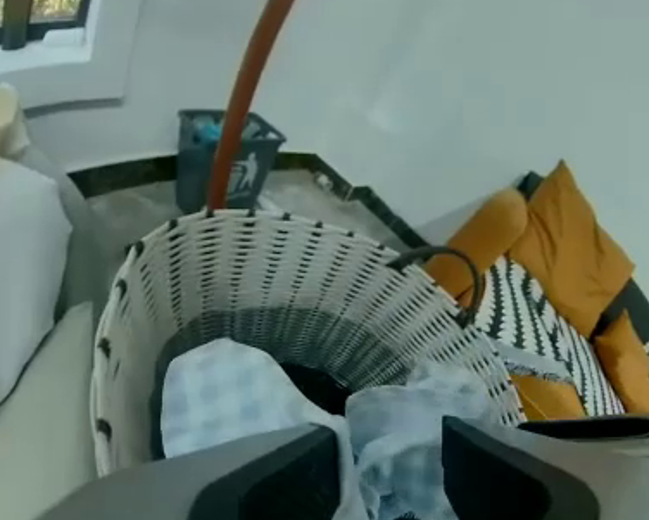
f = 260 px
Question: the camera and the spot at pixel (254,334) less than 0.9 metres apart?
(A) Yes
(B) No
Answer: A

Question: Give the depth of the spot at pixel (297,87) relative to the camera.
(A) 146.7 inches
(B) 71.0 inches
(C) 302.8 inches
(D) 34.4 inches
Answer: D

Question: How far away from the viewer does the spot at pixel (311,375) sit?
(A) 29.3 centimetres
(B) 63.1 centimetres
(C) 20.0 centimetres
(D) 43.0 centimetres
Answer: D

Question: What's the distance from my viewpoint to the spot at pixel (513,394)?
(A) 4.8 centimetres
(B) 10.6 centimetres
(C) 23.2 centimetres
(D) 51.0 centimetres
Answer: C

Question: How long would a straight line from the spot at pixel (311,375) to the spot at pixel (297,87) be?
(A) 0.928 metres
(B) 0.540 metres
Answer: A

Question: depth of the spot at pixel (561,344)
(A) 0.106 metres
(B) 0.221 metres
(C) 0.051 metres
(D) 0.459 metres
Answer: D

